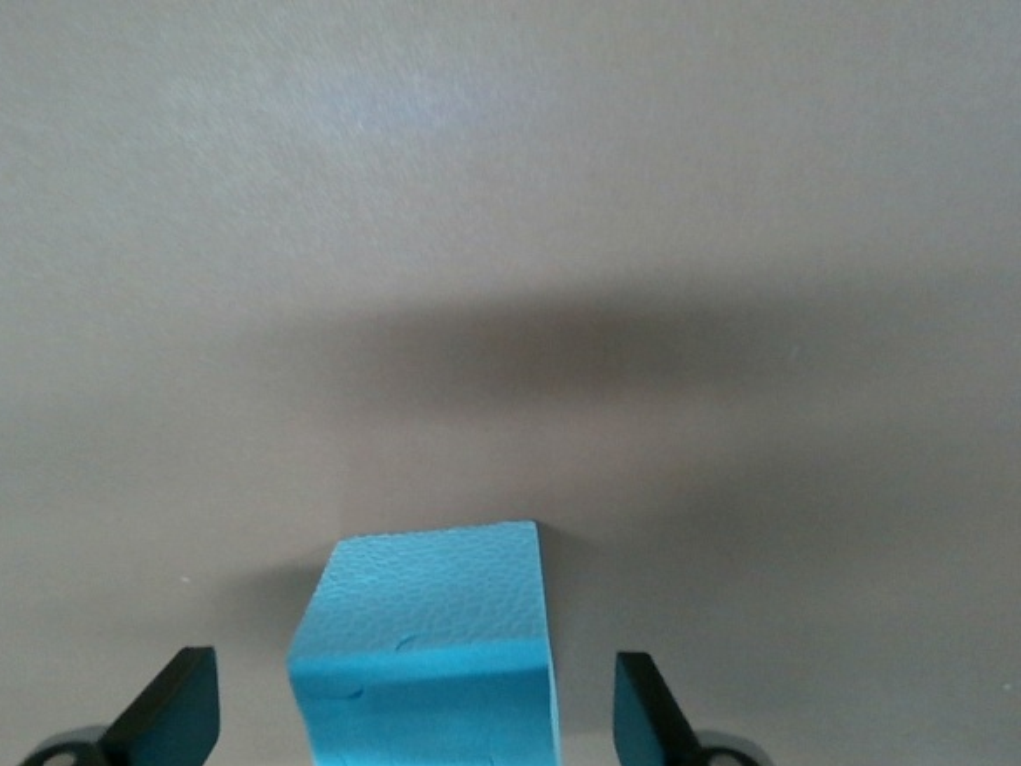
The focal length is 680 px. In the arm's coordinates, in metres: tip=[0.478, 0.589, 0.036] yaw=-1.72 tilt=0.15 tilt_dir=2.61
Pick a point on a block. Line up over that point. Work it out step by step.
Block: at (421, 649)
Where the gripper would land: (422, 667)
Error right in the image ≈ 0.002 m
Error up in the image ≈ 0.014 m
Image right, in the arm's axes = (cos(yaw), sin(yaw)) = (cos(-1.72), sin(-1.72)) = (-0.149, -0.989)
Image up, in the arm's axes = (-sin(yaw), cos(yaw)) = (0.989, -0.149)
Move = error right · image right + error up · image up = 0.002 · (-0.149, -0.989) + 0.014 · (0.989, -0.149) = (0.014, -0.004) m
Goal = tip + move = (0.478, 0.589) + (0.014, -0.004) = (0.492, 0.585) m
Length of the move = √(0.014² + (-0.004)²) = 0.015 m
Lined up already (within 0.02 m)? 0.015 < 0.02, so yes
